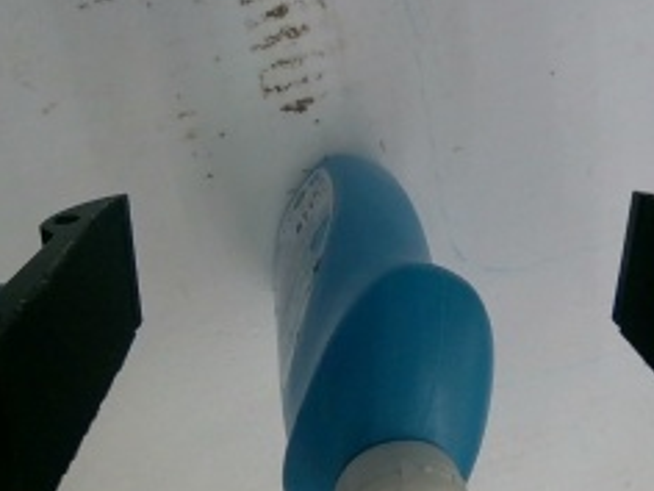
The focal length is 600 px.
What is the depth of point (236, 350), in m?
0.33
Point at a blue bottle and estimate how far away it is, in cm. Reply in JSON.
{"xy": [383, 334], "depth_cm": 15.7}
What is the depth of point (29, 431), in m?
0.07
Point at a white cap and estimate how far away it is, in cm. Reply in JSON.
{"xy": [400, 484], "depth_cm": 13.5}
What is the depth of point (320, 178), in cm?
27.9
